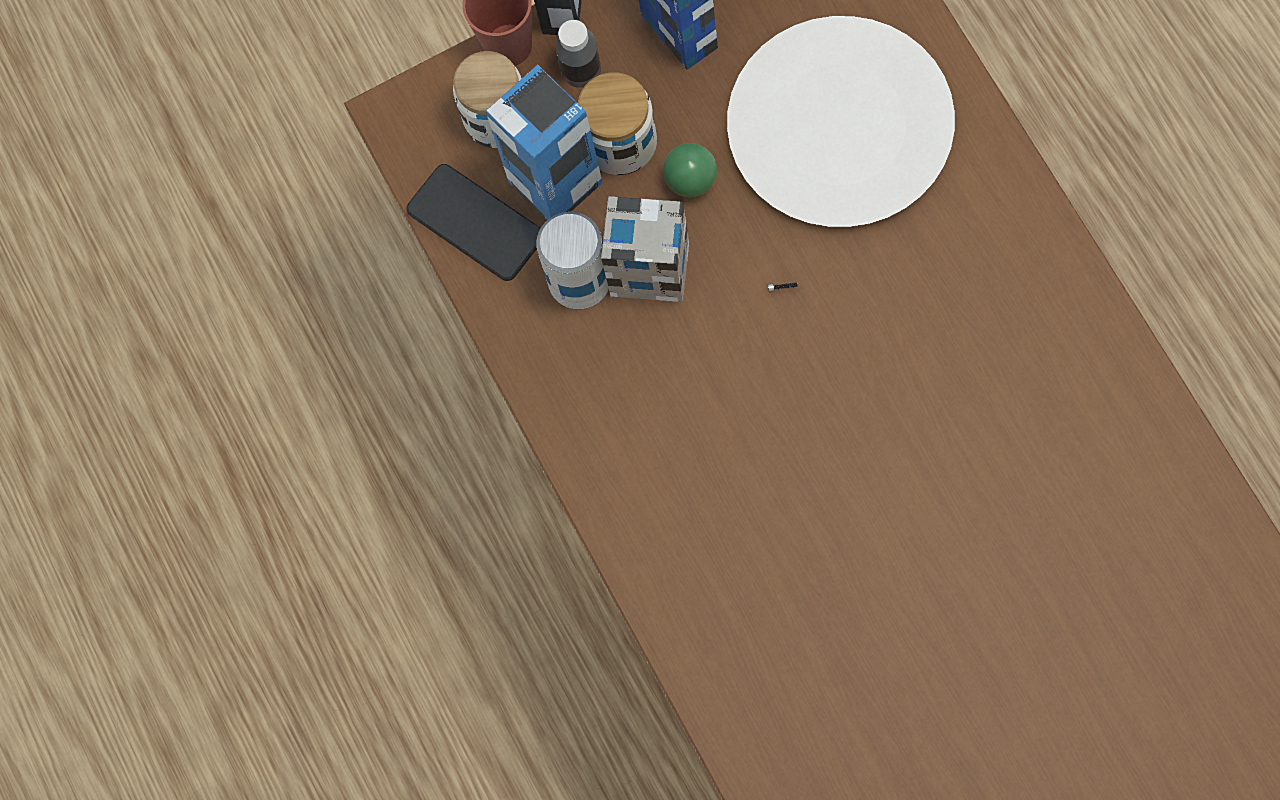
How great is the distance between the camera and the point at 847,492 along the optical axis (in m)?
2.729

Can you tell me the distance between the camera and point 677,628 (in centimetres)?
270.2

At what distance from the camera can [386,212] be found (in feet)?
11.528

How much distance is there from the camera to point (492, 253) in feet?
9.258

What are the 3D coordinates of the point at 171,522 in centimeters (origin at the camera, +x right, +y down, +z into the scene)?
(-59.5, 15.6, 341.3)

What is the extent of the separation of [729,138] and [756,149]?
31 millimetres

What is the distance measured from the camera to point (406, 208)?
2.845m

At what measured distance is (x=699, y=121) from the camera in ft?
9.372

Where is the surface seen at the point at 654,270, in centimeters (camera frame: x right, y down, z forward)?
(1.5, -13.1, 271.2)

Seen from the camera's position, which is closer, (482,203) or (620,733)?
(482,203)

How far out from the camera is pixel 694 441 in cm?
275.6

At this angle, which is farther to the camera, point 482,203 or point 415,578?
point 415,578

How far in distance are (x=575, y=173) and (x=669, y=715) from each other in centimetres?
82.6

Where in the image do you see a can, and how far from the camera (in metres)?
(572, 260), 2.692 metres

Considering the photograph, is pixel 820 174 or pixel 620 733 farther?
pixel 620 733

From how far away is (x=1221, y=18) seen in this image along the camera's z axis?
3.508m

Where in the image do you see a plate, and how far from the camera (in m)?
(840, 121), 2.841 m

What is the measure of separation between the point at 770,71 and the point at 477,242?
1.184 ft

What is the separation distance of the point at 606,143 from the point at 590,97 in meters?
0.050
